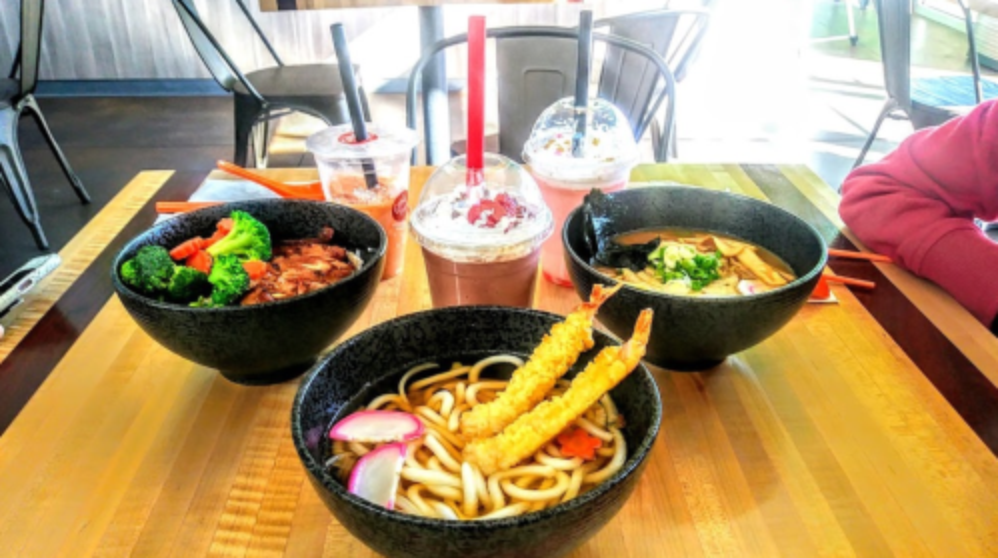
Which lies at a shorter distance from the camera: the bowl of noodle soup at pixel x=701, y=315 or the clear plastic cup at pixel x=581, y=169?
A: the bowl of noodle soup B: the clear plastic cup
=> A
Give me a length estimate for the clear plastic cup at pixel x=581, y=169.
A: 0.217 m B: 0.102 m C: 0.149 m D: 0.317 m
=> C
Any idea how wide the black bowl at pixel x=269, y=323 is?
A: 0.037 m B: 0.338 m C: 0.161 m D: 0.077 m
=> C
How broad is the clear plastic cup at pixel x=581, y=169?
A: 0.045 m B: 0.164 m C: 0.313 m D: 0.086 m
=> D
Is the breadth of the bowl of noodle soup at pixel x=701, y=315 smaller than 0.39 m?
A: Yes B: No
=> A
how far apart the clear plastic cup at pixel x=581, y=169 and the red straw at pixel x=477, y=99
A: 0.037 m B: 0.069 m C: 0.130 m
=> C
Find the true width of the red straw at pixel x=477, y=99.
=> 0.011 m
